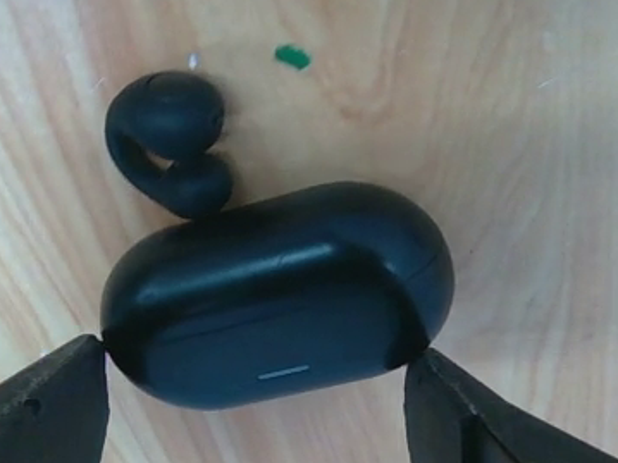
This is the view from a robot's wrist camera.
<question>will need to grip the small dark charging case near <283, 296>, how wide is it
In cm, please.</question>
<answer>roughly 3.7 cm</answer>
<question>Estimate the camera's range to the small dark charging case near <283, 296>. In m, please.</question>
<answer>About 0.129 m.</answer>
